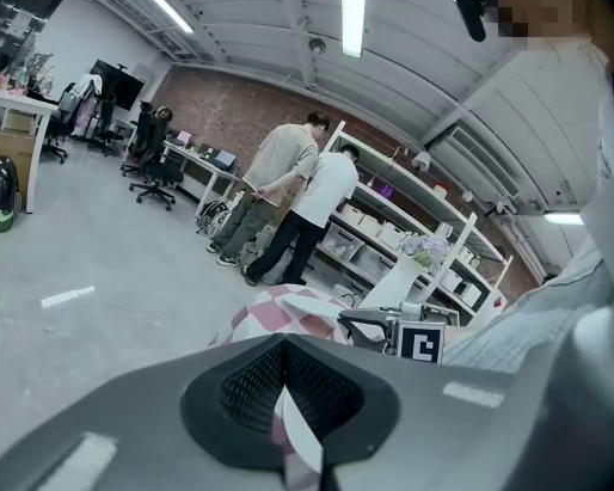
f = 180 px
- quick check: the spot at pixel (284, 282) or the spot at pixel (229, 188) closer to cam?
[A] the spot at pixel (229, 188)
[B] the spot at pixel (284, 282)
- [B]
- From this vantage point, how far off is the spot at pixel (362, 206)?
[A] 123 cm
[B] 173 cm
[C] 87 cm
[D] 244 cm
- [D]
- How much more distant from the viewpoint is the spot at pixel (366, 192) than the spot at pixel (185, 293)?
[A] 386 cm
[B] 51 cm
[C] 100 cm
[D] 197 cm
- [C]
